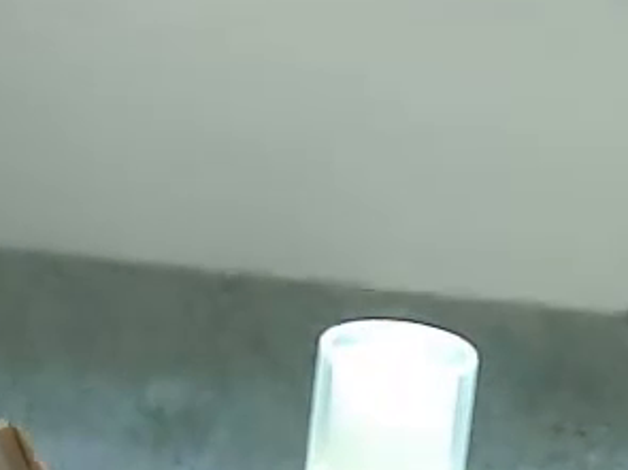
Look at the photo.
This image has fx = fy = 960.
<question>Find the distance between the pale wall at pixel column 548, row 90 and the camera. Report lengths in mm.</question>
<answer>493 mm</answer>
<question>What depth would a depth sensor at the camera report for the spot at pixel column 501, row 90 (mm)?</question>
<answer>502 mm</answer>
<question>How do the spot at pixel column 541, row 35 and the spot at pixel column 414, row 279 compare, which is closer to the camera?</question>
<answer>The spot at pixel column 541, row 35</answer>
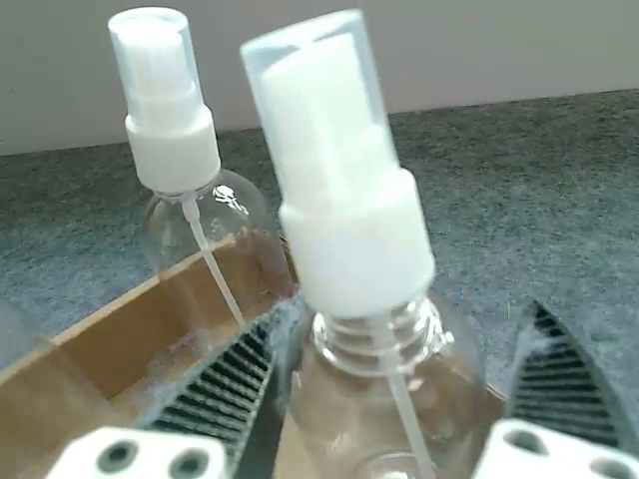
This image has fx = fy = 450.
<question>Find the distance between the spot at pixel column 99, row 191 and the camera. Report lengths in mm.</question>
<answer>344 mm</answer>
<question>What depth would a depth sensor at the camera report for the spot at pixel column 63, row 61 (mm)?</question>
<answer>358 mm</answer>
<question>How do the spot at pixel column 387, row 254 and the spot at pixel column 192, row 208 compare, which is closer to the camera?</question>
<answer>The spot at pixel column 387, row 254</answer>
